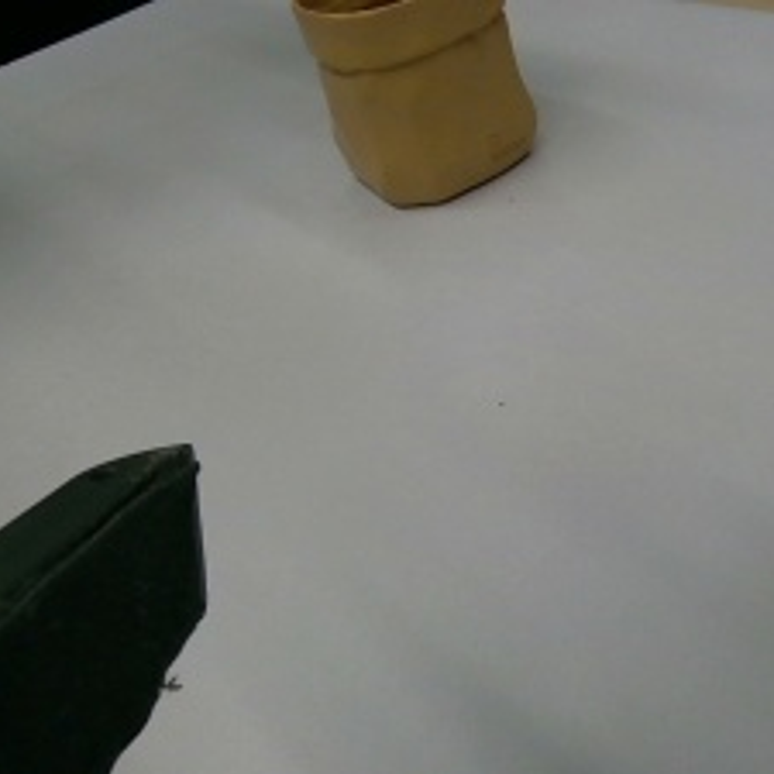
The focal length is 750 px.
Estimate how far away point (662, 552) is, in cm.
18.1
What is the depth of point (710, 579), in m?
0.173
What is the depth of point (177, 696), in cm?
17.8
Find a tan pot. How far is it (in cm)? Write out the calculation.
Location: (435, 115)
Opposite edges: (330, 113), (514, 56)
Apparent span = sqrt((514 - 330)**2 + (113 - 56)**2) = 193 px
Physical span ~ 7.4 cm
Distance = focal length * physical span / apparent span = 750 * 7.4 / 193 = 28.8 cm
